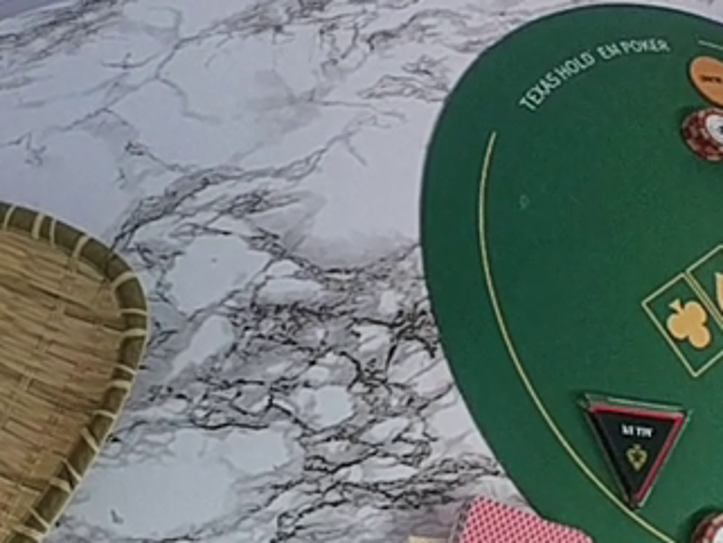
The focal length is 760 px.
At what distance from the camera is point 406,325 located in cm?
41.2

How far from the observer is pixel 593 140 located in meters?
0.495

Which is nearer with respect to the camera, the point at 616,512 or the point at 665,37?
the point at 616,512

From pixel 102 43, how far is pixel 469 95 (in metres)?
0.248

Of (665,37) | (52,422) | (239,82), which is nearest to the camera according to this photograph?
(52,422)

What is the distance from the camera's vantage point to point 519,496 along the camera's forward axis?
14.82 inches

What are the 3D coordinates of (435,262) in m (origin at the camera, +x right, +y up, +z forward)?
(0.042, 0.005, 0.432)

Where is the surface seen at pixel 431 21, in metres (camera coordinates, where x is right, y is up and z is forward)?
(0.052, 0.180, 0.528)

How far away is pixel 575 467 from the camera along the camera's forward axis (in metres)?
0.387

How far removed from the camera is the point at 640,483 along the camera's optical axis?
15.17 inches

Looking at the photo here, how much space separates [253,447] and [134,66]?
26.0 centimetres

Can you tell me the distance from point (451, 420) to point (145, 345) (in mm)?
161

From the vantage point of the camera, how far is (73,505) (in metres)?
0.338

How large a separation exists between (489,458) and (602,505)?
0.068 m

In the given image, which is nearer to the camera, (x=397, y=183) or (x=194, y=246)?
(x=194, y=246)

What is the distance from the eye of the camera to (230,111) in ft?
1.511

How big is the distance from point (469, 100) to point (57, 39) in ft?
0.919

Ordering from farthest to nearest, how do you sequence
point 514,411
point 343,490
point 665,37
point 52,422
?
1. point 665,37
2. point 514,411
3. point 343,490
4. point 52,422

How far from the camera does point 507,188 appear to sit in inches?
18.29

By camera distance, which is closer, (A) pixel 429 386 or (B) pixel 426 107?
(A) pixel 429 386

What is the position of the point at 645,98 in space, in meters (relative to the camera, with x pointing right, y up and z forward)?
(0.211, 0.127, 0.527)

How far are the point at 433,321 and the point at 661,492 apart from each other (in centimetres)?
16.0

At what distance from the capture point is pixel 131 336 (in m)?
0.348
